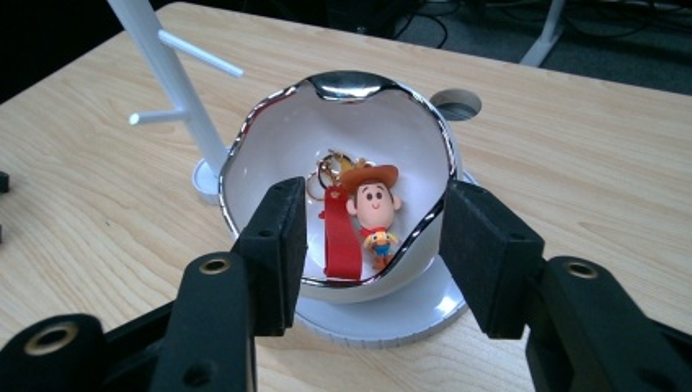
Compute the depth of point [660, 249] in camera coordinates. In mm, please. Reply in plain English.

Point [660, 249] sits about 231 mm away.

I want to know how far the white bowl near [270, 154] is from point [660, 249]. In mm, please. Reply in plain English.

About 265 mm, straight-line.

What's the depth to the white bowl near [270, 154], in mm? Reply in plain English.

That's 240 mm.

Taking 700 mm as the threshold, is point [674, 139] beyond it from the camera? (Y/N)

N

